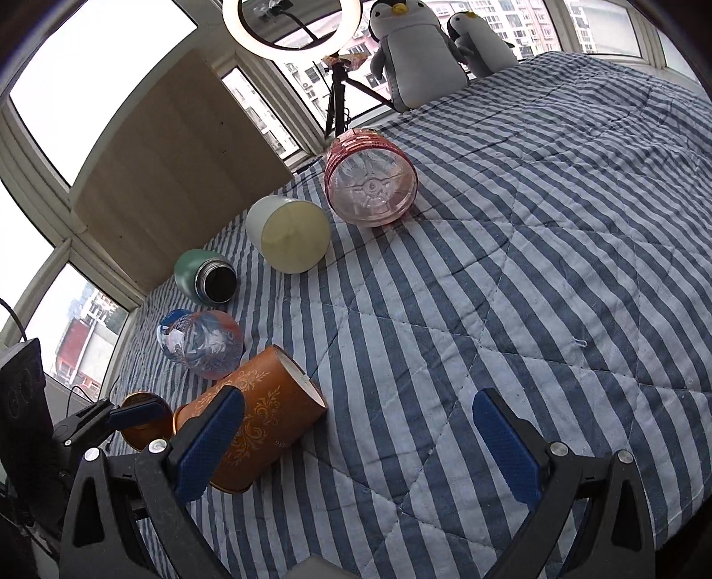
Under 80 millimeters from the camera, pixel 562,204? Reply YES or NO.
NO
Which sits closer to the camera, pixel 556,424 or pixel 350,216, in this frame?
pixel 556,424
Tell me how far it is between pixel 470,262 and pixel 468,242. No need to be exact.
21 millimeters
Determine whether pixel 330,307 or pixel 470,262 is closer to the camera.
pixel 470,262
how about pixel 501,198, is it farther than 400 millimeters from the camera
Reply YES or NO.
NO
